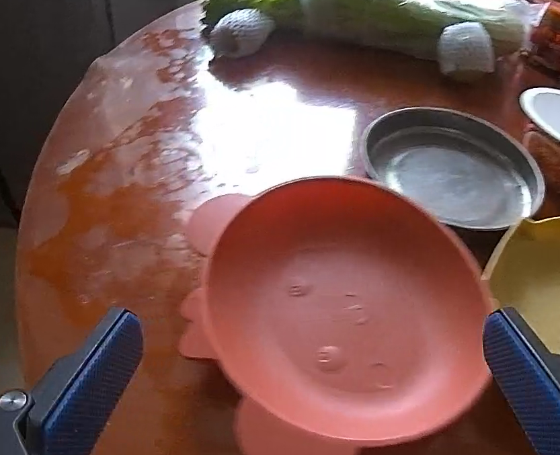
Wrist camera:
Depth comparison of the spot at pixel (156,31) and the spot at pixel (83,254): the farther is the spot at pixel (156,31).
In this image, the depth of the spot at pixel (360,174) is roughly 0.294 m.
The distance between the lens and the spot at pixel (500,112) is 0.370 m.
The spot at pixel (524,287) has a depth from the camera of 0.212 m.
